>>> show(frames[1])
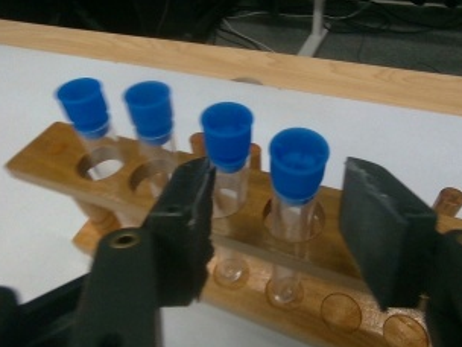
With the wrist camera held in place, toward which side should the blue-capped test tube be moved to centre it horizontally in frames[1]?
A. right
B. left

A. right

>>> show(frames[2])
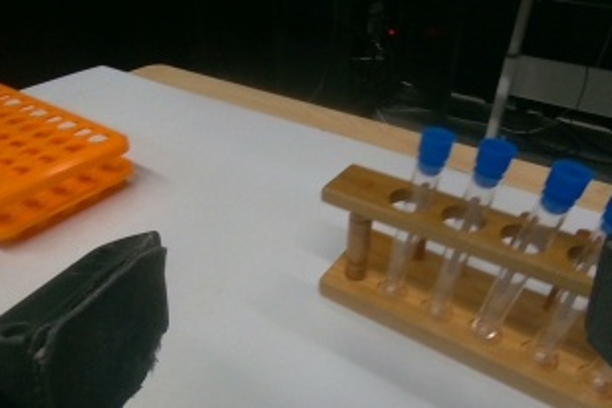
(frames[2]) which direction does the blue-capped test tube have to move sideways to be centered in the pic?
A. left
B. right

A. left

